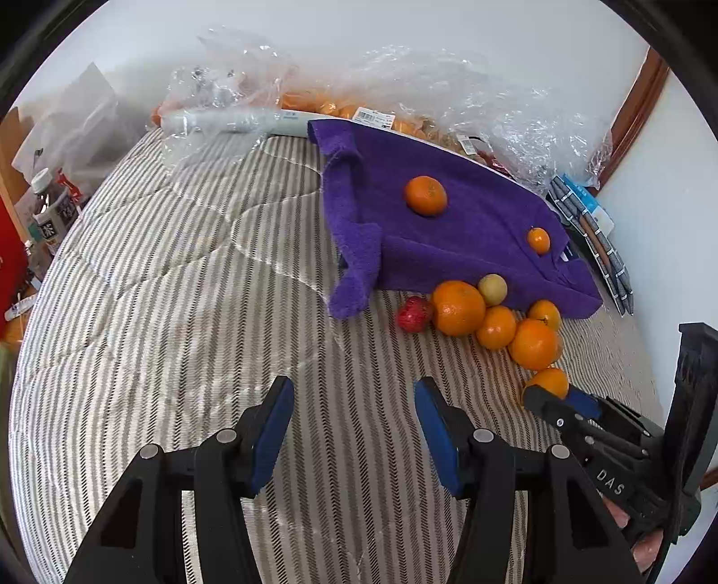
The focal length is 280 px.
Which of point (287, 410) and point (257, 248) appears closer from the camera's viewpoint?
point (287, 410)

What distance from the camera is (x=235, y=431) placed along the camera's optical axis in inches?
3.00

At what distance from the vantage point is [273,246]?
19.1cm

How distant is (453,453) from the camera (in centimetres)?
7.1

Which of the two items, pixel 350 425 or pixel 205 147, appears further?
pixel 205 147

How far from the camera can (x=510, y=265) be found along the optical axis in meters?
0.26

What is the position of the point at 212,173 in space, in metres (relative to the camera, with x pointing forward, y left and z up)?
(0.219, 0.138, 0.134)

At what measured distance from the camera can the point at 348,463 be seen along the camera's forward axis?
0.421 feet

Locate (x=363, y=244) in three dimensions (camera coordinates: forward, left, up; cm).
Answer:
(15.6, -0.5, 3.9)

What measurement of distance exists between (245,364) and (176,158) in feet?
0.65

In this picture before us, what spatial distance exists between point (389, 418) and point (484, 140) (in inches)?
16.88

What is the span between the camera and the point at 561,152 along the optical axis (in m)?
0.30

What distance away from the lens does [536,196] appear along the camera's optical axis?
1.120ft

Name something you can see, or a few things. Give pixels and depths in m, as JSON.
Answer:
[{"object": "red fruit", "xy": [414, 313], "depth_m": 0.171}]

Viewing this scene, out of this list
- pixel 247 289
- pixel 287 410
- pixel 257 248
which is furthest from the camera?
pixel 257 248

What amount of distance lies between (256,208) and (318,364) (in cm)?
14.1

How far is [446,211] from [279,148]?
7.95 inches

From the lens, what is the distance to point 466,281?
19.5 centimetres
